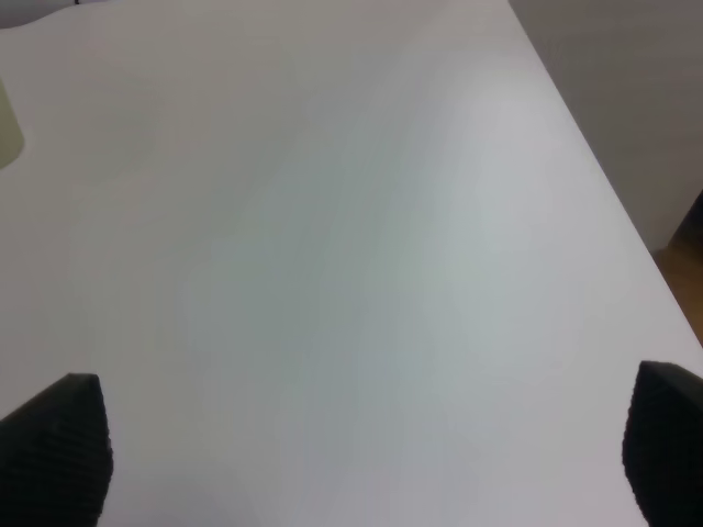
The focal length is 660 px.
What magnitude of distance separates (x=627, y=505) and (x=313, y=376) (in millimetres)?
168

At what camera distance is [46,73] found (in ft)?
1.78

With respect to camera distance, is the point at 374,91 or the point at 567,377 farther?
the point at 374,91

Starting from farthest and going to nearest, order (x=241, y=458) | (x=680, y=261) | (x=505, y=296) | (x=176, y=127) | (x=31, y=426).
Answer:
(x=680, y=261) → (x=176, y=127) → (x=505, y=296) → (x=241, y=458) → (x=31, y=426)

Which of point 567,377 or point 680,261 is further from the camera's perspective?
point 680,261

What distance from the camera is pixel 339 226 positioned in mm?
434

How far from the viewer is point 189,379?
1.191 ft

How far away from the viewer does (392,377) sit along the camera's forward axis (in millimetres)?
363

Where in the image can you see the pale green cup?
(9, 125)

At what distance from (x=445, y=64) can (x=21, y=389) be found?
1.290 feet

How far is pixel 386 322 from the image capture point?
386 mm

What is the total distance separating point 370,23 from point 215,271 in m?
0.30

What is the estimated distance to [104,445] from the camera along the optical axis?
0.390 ft

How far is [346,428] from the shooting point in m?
0.34

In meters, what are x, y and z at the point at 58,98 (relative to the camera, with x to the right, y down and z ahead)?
(-0.226, -0.132, 0.521)

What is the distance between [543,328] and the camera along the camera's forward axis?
38.2 cm

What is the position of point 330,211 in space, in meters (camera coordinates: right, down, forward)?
(-0.013, -0.038, 0.443)

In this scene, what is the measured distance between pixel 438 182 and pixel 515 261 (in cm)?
8.3
